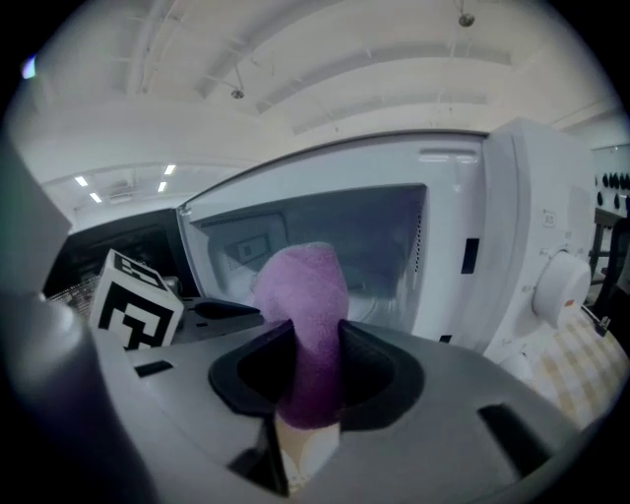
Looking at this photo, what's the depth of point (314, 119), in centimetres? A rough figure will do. 349
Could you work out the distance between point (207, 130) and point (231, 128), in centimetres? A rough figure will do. 61
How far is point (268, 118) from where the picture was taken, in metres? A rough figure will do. 3.19
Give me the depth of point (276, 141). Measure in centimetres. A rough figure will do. 367
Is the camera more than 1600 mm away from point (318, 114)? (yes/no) yes
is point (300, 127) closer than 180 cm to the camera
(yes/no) no
